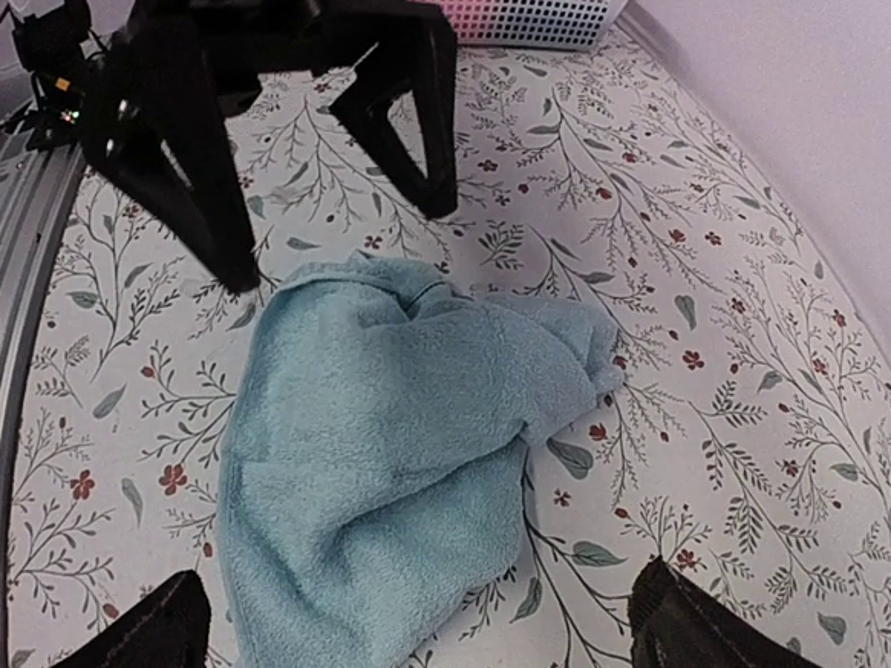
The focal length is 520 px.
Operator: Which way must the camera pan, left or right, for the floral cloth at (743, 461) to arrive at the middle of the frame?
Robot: right
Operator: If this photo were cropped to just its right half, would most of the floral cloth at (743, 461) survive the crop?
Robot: yes
